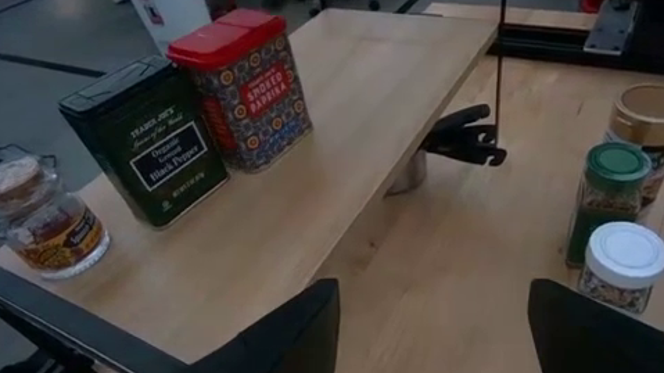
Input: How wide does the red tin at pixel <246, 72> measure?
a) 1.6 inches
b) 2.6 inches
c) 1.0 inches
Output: b
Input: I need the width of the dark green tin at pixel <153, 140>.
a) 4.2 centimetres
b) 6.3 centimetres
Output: b
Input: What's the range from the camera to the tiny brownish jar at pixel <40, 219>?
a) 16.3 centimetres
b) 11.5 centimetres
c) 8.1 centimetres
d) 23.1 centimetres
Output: d
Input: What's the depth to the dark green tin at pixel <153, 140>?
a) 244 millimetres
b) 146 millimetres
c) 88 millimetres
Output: a
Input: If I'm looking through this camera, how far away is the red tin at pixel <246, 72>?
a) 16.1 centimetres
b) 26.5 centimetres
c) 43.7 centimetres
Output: b
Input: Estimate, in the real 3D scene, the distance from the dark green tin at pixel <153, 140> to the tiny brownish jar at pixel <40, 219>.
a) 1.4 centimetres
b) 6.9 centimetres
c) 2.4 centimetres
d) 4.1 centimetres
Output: b
